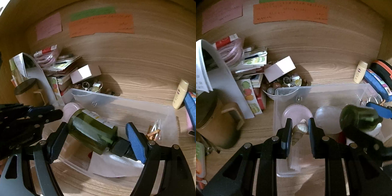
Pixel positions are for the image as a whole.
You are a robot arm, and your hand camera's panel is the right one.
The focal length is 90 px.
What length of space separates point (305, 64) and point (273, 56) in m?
0.102

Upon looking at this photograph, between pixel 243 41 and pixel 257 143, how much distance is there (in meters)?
0.228

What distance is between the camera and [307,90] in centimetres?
19.8

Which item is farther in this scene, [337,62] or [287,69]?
[337,62]

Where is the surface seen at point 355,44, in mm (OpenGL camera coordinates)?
(223, 201, -243)

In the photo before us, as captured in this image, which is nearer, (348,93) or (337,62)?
(348,93)

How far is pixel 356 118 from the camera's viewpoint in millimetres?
91

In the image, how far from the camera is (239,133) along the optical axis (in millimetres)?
189

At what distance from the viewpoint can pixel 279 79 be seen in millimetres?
222

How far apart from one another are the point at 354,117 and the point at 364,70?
0.299 metres

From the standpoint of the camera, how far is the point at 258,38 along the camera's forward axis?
0.642 ft

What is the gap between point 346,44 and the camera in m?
0.244

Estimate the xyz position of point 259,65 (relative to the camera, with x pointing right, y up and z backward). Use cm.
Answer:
(-6.3, 5.7, -15.0)

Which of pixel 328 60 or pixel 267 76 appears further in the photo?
pixel 328 60

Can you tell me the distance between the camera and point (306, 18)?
0.583 feet

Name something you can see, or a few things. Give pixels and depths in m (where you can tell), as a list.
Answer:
- brown mug [213, 120]
- clear plastic bin [316, 89]
- white round container [327, 116]
- spiral seashell [298, 131]: 0.117 m
- blue pouch [378, 84]: 0.235 m
- pink round lid [295, 112]: 0.165 m

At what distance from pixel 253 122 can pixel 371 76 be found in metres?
0.438

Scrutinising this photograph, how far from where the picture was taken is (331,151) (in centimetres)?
6.0
